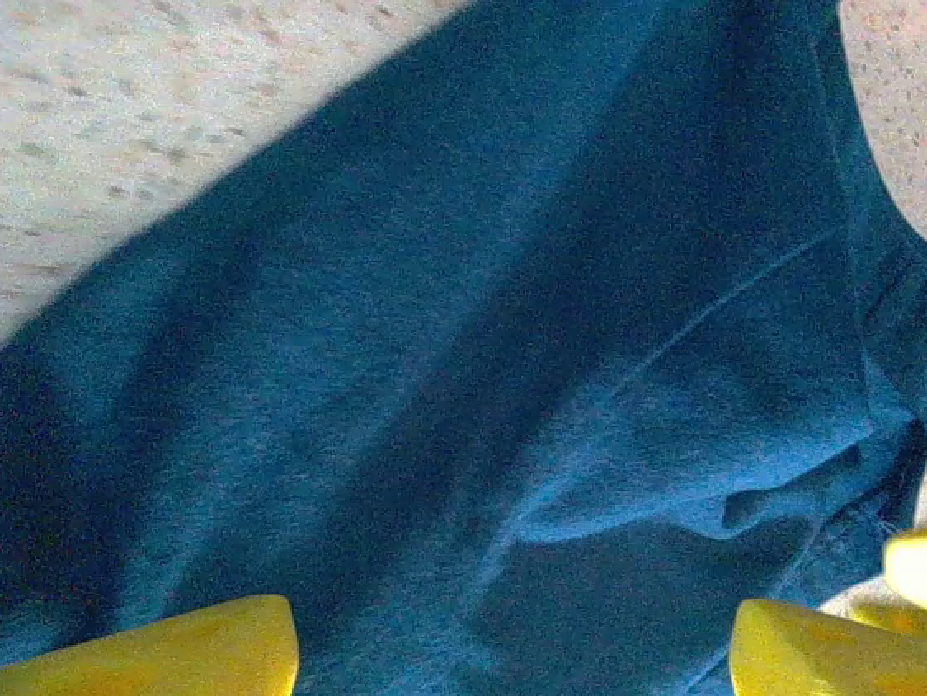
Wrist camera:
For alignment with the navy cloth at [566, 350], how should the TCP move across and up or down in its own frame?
right: 1.1 cm and up: 2.0 cm
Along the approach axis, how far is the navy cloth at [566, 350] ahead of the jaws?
about 5.7 cm
